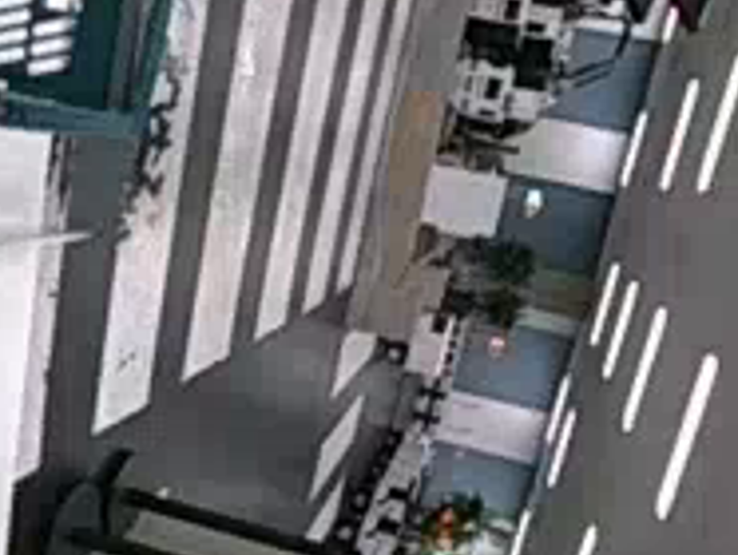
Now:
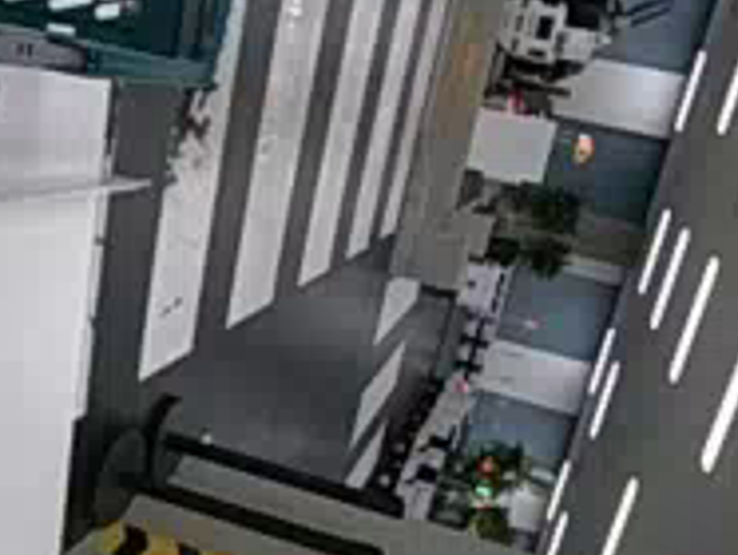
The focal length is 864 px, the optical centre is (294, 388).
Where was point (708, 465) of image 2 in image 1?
[663, 512]
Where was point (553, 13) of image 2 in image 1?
[501, 75]
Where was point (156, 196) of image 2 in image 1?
[110, 250]
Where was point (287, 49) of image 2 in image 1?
[241, 108]
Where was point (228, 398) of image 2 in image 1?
[185, 453]
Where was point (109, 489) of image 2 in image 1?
[62, 545]
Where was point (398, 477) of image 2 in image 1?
[359, 530]
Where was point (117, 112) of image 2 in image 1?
[70, 167]
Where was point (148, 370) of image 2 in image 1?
[103, 424]
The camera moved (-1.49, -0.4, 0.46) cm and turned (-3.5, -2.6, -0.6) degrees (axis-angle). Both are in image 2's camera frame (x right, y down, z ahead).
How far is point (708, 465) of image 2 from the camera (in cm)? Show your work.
Same point in image 1: (663, 512)
Lens distortion: small
With the camera's turn undone = (663, 512) rotated by (3.5, 2.6, 0.6) degrees = (706, 465)
Parallax in x = 706 - 708 = -2 px, too small to triangulate
Estimated depth: about 634.3 cm
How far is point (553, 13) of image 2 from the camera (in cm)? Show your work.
Same point in image 1: (501, 75)
Lens distortion: small
With the camera's turn undone = (501, 75) rotated by (3.5, 2.6, 0.6) degrees = (552, 12)
Parallax in x = 552 - 553 = -1 px, too small to triangulate
Estimated depth: about 828.5 cm
